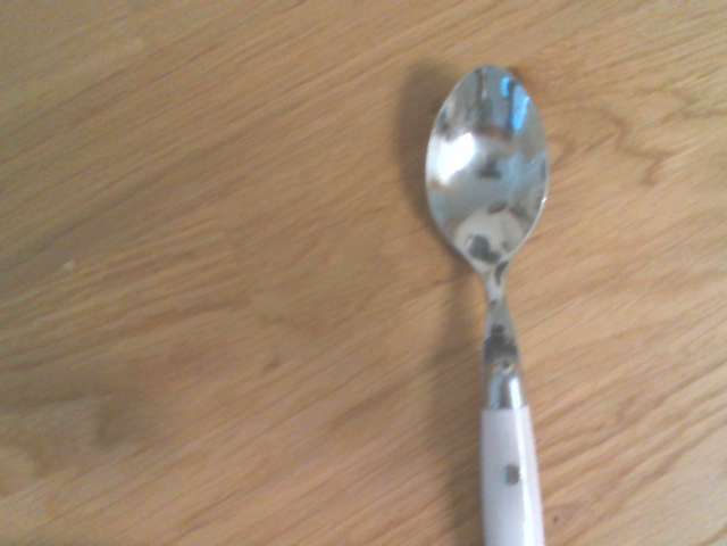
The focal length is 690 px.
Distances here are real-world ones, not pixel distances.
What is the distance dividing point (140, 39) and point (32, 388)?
0.109m

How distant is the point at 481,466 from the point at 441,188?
0.256ft

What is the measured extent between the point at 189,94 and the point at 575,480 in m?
0.161

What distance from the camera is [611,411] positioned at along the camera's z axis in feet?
0.659

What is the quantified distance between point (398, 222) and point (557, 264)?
0.160 ft

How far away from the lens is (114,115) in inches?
8.27

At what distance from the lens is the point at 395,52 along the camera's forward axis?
212mm

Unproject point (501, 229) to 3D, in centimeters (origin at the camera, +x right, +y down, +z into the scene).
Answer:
(3.8, -1.1, 19.4)

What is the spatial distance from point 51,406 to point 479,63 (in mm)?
163

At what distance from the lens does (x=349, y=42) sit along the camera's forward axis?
0.212 m

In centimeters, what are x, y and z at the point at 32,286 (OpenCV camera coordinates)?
(-9.8, 0.6, 20.6)

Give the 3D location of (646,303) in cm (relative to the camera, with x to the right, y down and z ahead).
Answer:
(8.3, 1.1, 20.4)

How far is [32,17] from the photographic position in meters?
0.213

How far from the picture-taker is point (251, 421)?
0.202 metres

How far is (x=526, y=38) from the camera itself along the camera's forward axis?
0.211 metres

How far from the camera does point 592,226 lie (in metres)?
0.206

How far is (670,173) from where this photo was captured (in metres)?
0.207

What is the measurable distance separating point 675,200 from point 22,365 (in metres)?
0.198
